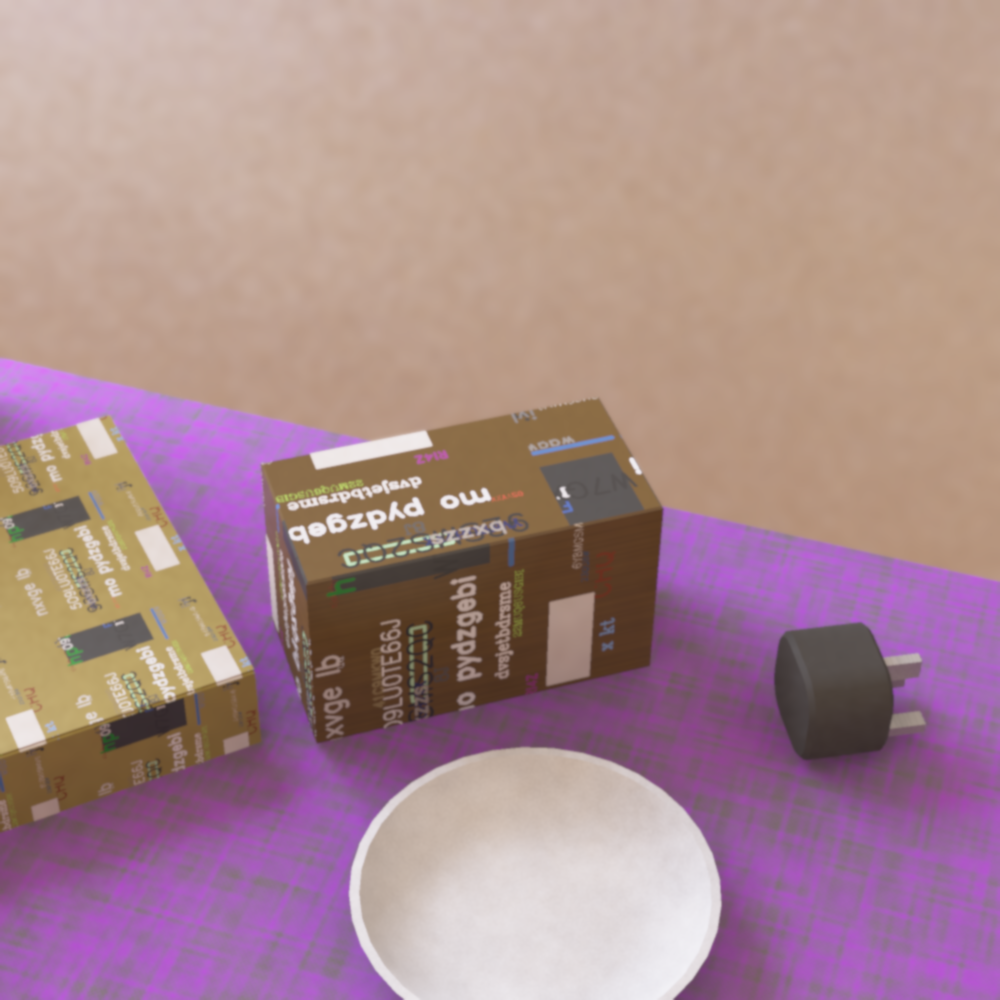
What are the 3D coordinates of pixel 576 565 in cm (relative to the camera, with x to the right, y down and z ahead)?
(2.6, 2.2, 72.0)

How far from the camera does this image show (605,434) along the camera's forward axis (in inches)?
29.31

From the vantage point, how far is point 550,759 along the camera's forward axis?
70.7cm

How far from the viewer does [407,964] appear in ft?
2.149

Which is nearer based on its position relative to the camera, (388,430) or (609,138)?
(609,138)

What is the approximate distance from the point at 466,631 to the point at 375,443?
0.074 metres

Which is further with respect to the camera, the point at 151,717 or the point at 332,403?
the point at 332,403

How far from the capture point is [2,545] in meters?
0.760

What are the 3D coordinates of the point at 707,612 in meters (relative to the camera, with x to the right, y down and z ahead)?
(0.078, 0.042, 0.790)

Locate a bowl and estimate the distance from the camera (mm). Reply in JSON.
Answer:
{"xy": [534, 883], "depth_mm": 688}

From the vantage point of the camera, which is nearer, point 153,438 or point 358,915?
point 358,915

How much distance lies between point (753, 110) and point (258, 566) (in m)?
0.322

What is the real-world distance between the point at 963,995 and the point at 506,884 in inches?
5.88

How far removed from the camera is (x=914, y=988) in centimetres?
66.4

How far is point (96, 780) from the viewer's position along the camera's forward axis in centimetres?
71.1

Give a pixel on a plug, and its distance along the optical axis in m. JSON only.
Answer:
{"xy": [841, 691], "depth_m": 0.711}

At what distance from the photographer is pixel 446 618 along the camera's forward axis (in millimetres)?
717

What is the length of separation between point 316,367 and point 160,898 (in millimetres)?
490

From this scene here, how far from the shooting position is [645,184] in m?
0.992
